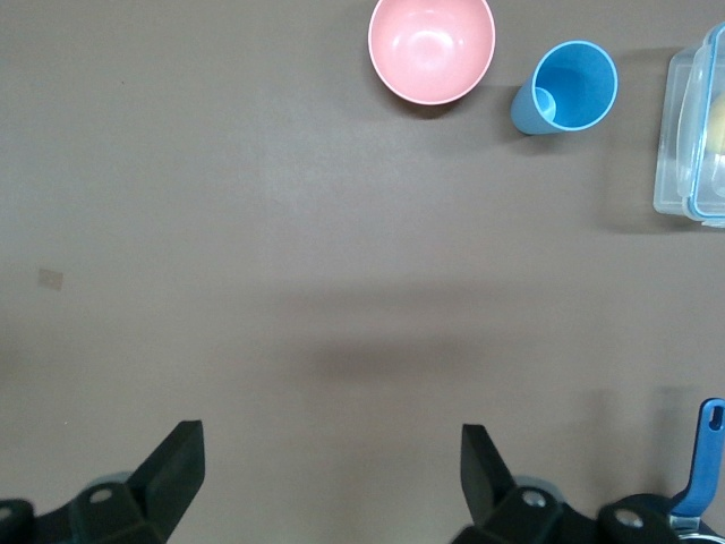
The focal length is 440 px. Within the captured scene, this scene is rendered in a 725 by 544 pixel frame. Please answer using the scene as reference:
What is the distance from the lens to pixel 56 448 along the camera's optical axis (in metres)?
0.58

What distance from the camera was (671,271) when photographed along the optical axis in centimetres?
55.3

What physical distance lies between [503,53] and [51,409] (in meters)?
0.73

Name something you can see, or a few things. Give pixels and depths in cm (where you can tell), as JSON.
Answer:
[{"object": "blue cup", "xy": [572, 88], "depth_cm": 47.8}, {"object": "clear container", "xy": [689, 136]}, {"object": "pink bowl", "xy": [431, 45], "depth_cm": 50.1}]

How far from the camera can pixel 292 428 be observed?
1.903ft

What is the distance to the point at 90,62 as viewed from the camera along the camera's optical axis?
513 millimetres

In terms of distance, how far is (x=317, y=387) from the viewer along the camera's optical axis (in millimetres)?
572

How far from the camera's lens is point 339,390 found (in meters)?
0.57

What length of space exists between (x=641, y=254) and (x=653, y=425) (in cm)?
23.3

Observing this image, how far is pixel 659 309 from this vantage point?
0.56 metres

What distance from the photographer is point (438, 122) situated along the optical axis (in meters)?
0.53

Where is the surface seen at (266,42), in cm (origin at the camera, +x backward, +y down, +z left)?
(-51.1, -27.2, 11.6)

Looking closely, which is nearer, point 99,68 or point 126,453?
point 99,68

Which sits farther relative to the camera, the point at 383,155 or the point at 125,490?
the point at 383,155

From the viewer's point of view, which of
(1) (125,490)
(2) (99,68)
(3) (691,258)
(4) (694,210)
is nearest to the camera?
(1) (125,490)

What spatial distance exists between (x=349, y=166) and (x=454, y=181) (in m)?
0.13

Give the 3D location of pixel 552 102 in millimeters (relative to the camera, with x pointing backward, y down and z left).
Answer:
(-516, -203, -222)

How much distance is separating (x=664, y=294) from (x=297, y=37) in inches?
21.86
